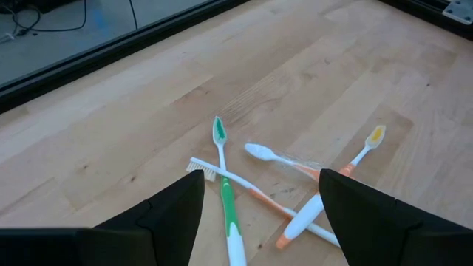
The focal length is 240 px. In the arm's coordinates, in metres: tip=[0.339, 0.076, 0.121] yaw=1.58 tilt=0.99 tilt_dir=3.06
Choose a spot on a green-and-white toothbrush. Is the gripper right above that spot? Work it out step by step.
Green-and-white toothbrush: pixel (227, 196)
Going straight down, the gripper lands at: (232, 240)
Offset right in the picture ≈ -0.006 m
Offset up in the picture ≈ 0.040 m
Picture right, in the arm's axes = (cos(yaw), sin(yaw)) = (cos(1.58), sin(1.58)) = (-0.009, 1.000)
Picture up, in the arm's axes = (-sin(yaw), cos(yaw)) = (-1.000, -0.009)
Move = offset right × picture right + offset up × picture up = -0.006 × (-0.009, 1.000) + 0.040 × (-1.000, -0.009) = (-0.040, -0.006) m
Goal = tip + move = (0.339, 0.076) + (-0.040, -0.006) = (0.299, 0.070) m
Length of the move = √((-0.040)² + (-0.006)²) = 0.040 m
Lined up (within 0.02 m)? 0.040 ≥ 0.02, so no
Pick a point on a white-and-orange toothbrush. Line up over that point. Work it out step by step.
White-and-orange toothbrush: pixel (312, 207)
Going straight down, the gripper lands at: (232, 240)
Offset right in the picture ≈ 0.074 m
Offset up in the picture ≈ 0.027 m
Picture right, in the arm's axes = (cos(yaw), sin(yaw)) = (cos(1.58), sin(1.58)) = (-0.009, 1.000)
Picture up, in the arm's axes = (-sin(yaw), cos(yaw)) = (-1.000, -0.009)
Move = offset right × picture right + offset up × picture up = 0.074 × (-0.009, 1.000) + 0.027 × (-1.000, -0.009) = (-0.028, 0.074) m
Goal = tip + move = (0.339, 0.076) + (-0.028, 0.074) = (0.311, 0.150) m
Length of the move = √((-0.028)² + 0.074²) = 0.079 m
Lined up before the move (within 0.02 m)? 0.079 ≥ 0.02, so no
